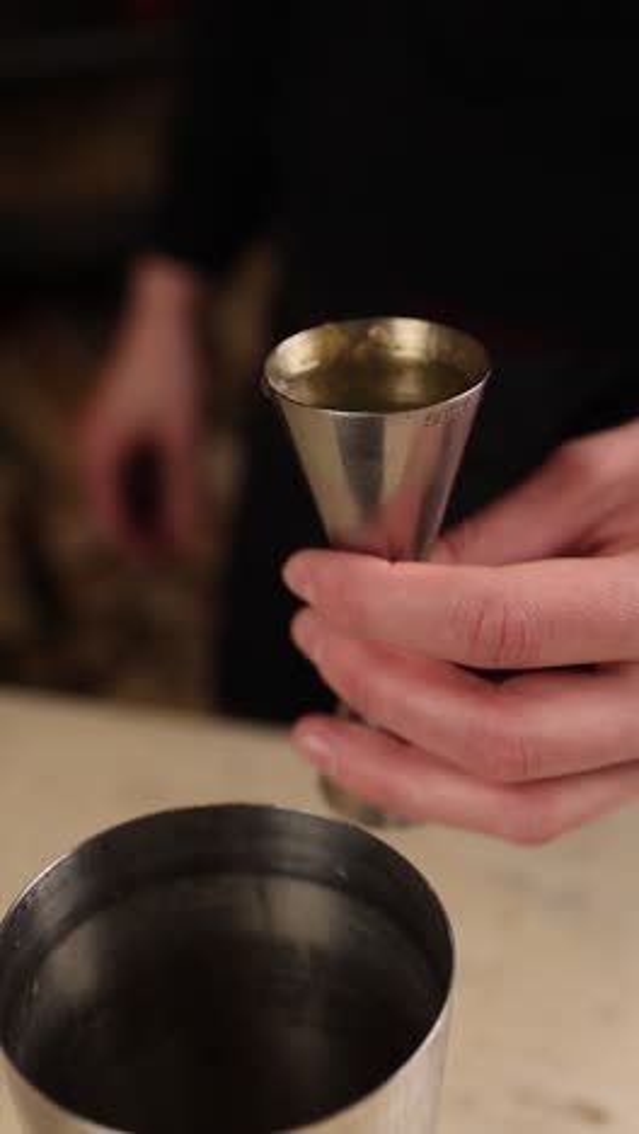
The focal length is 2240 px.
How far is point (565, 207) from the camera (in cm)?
61.6
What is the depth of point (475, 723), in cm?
45.4
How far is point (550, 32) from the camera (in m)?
0.595
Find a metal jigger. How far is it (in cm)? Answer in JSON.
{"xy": [378, 439], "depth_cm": 42.0}
